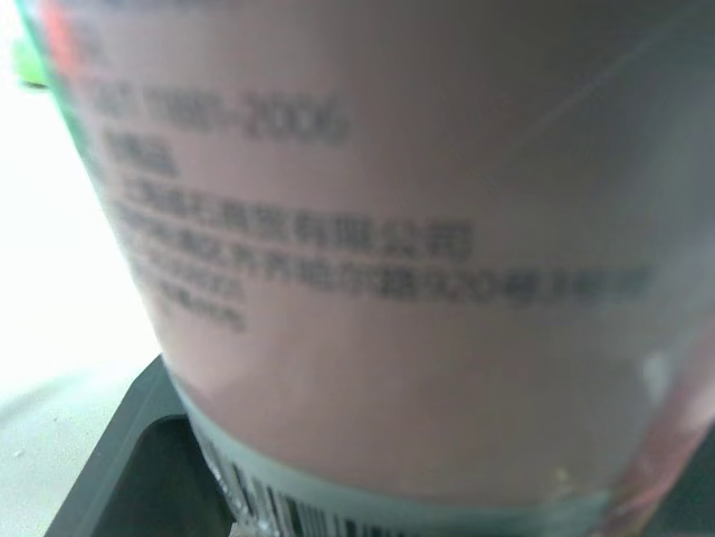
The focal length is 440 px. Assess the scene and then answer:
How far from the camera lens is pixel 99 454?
2.39 inches

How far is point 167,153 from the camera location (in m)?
0.045

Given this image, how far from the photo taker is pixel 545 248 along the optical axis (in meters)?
0.042

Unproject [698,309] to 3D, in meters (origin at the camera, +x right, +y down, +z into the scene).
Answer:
(0.048, 0.006, 0.060)

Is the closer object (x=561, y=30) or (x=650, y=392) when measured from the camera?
(x=561, y=30)

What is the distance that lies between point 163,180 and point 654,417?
73 mm

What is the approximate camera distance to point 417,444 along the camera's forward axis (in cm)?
5.3

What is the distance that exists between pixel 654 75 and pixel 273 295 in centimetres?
4.1

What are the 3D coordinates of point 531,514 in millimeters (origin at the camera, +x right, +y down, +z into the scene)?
(23, 33, 58)

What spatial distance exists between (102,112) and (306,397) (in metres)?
0.040

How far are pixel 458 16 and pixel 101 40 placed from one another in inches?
1.34

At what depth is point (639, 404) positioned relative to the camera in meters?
0.062

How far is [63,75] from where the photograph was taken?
0.048 metres

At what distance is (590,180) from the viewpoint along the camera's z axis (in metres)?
0.041

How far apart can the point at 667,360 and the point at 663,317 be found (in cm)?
1.4

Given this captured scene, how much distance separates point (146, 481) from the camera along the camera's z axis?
62 millimetres

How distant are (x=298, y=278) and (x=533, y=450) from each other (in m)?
0.037

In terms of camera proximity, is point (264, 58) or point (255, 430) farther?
point (255, 430)

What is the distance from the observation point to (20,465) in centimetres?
10.4

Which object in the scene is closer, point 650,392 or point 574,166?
point 574,166

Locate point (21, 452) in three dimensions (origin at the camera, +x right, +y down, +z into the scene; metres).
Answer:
(-0.082, 0.045, 0.106)
